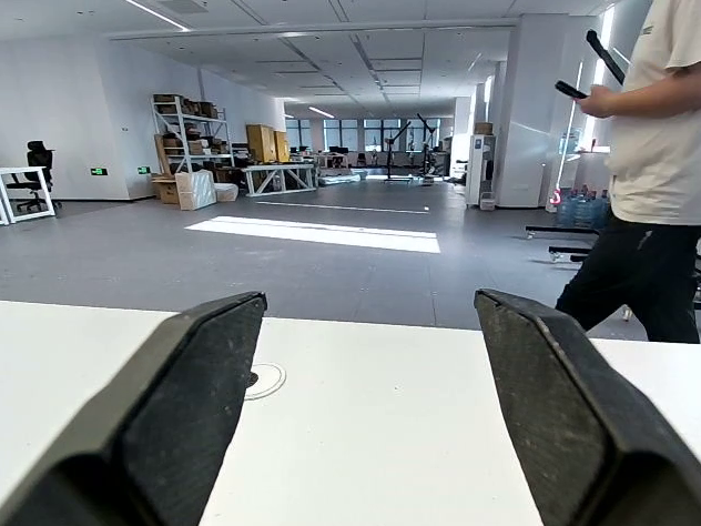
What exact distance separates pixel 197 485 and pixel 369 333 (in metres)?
0.366

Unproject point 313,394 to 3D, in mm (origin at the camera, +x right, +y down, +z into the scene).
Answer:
(-36, 129, 325)

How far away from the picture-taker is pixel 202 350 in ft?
0.221

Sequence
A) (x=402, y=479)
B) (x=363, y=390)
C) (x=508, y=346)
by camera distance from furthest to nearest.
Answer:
(x=363, y=390), (x=402, y=479), (x=508, y=346)

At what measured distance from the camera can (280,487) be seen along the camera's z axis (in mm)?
234

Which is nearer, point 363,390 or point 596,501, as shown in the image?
point 596,501

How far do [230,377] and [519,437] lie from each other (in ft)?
0.216

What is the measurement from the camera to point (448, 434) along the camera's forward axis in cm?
27.2

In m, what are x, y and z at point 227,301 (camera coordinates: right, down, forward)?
(-0.031, 0.010, 0.086)

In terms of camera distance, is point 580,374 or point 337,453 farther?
point 337,453

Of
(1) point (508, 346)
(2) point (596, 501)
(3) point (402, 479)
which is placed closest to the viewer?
(2) point (596, 501)

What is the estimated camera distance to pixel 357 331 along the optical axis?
433 mm

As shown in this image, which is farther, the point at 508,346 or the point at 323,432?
the point at 323,432

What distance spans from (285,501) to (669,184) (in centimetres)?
115.5

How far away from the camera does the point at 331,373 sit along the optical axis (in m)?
0.353

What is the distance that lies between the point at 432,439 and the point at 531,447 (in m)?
0.232

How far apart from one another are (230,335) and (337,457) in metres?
0.223

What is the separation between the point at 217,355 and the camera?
72 millimetres

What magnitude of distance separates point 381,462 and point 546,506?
21.8 cm

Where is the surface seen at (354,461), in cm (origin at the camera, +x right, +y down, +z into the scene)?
(0.3, 15.3, 25.2)

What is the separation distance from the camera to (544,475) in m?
0.062

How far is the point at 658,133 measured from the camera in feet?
2.819

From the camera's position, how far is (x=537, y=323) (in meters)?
0.065
